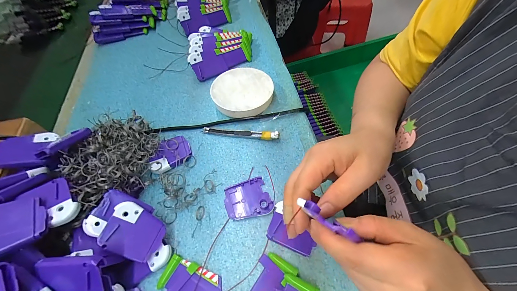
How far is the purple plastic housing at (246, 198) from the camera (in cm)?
30.1
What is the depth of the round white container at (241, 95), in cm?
38.6
